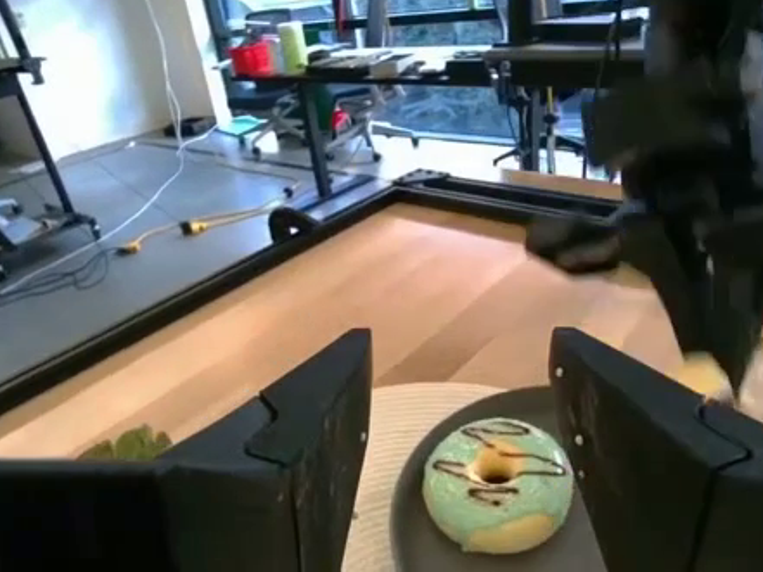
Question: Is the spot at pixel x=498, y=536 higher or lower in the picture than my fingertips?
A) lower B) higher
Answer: A

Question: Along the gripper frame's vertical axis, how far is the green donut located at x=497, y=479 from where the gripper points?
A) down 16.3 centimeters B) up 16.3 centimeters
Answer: A

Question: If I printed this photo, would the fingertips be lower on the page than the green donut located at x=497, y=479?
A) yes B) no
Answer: B

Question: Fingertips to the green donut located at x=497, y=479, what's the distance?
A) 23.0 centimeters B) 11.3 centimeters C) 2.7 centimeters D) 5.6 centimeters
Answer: A

